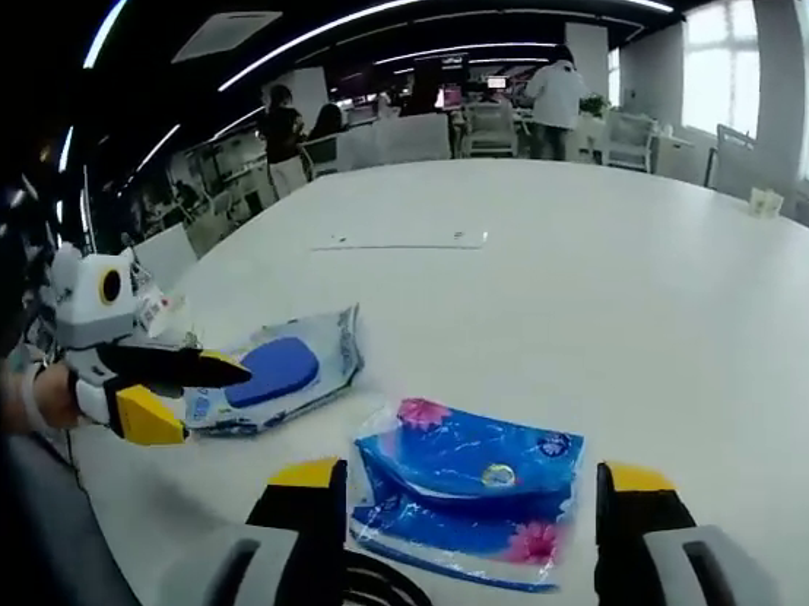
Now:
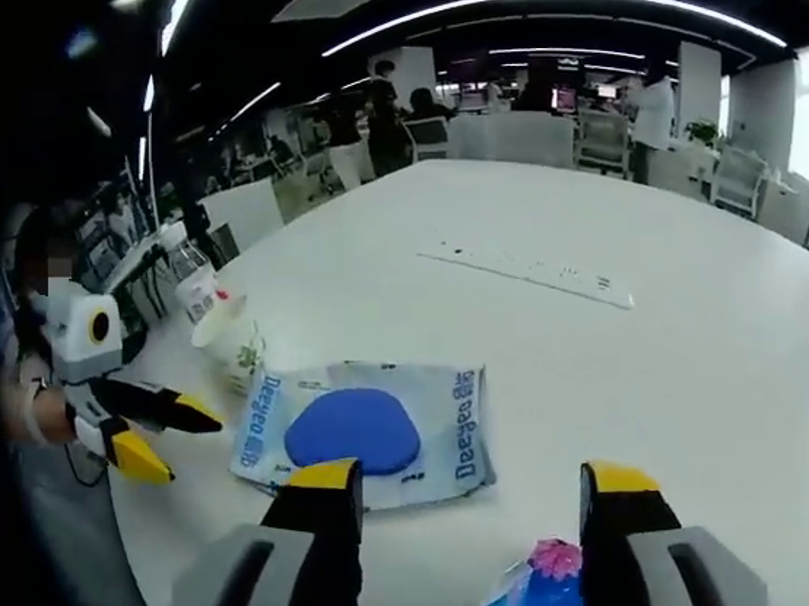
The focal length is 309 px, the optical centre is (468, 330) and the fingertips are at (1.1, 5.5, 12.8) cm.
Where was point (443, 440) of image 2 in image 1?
[333, 355]
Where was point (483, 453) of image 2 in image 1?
[356, 350]
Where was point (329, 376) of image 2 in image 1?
[252, 340]
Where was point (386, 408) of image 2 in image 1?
[292, 347]
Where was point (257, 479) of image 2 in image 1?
[206, 425]
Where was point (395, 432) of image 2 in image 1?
[299, 361]
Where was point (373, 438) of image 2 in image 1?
[284, 369]
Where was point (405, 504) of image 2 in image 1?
[306, 403]
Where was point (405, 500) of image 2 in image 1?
[306, 400]
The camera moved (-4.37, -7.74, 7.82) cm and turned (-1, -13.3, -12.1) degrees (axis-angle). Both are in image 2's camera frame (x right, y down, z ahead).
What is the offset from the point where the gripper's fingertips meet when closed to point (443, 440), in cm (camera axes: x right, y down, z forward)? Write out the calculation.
Same point in image 1: (333, 355)
Lens distortion: small
With the camera's turn undone = (333, 355) rotated by (1, 13.3, 12.1) degrees = (410, 328)
Disparity in y = 328 - 440 = -112 px
Pixels from centre = 328 - 330 = -2 px
Depth = (focal length · move down - pixels from centre · move ahead) / disparity = (309 · (-7.74) - (-2) · 7.82) / (-112) = (-2391.66 - (-15.64)) / (-112) = -2376.02 / (-112) = 21.2 cm
Right of the camera ≈ -1.9 cm
Down from the camera ≈ 7.9 cm
Offset = (right, down, depth) - fingertips = (-1.9, 7.9, 21.2) - (1.1, 5.5, 12.8) = (-3.0, 2.4, 8.4) cm
Between the fingers? no
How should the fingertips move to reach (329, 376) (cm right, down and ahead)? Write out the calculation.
Same point in image 1: (252, 340)
Lens distortion: too large to triangulate
Estimated depth ≈ 25.1 cm
Right of the camera ≈ -12.3 cm
Down from the camera ≈ 4.0 cm
Offset = (right, down, depth) - fingertips = (-12.3, 4.0, 25.1) - (1.1, 5.5, 12.8) = (-13.4, -1.5, 12.3) cm
Between the fingers? no
